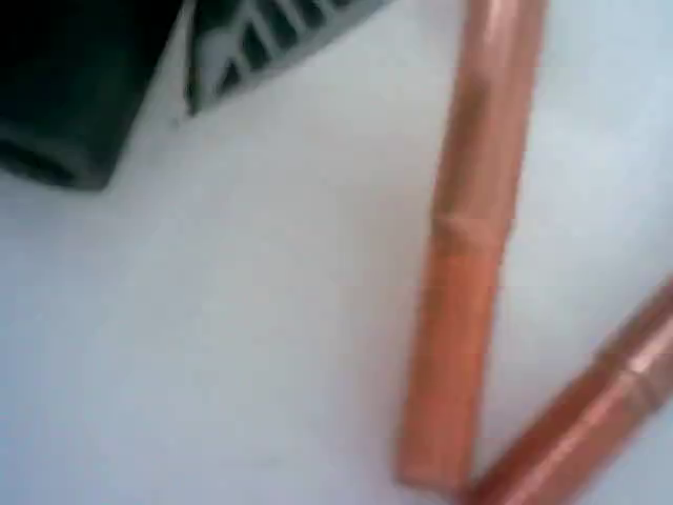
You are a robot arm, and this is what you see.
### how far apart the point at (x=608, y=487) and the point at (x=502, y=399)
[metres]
0.041 m

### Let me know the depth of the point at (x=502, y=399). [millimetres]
137 mm

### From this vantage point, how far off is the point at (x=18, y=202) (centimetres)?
14.0 cm

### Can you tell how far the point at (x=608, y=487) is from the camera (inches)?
5.4 in

